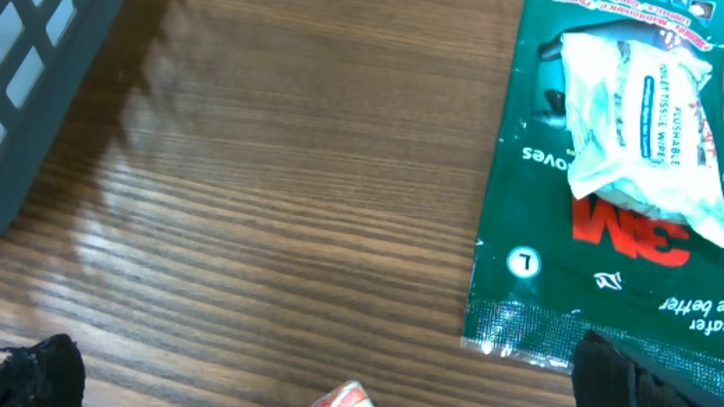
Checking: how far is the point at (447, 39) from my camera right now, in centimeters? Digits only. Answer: 29.9
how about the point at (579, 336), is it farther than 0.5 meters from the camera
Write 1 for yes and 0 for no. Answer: 0
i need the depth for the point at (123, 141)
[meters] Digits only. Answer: 0.233
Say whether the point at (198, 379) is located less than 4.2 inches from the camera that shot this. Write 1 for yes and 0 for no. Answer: 0
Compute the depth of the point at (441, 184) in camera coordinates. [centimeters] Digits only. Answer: 24.7
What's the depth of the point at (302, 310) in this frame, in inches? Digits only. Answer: 8.2
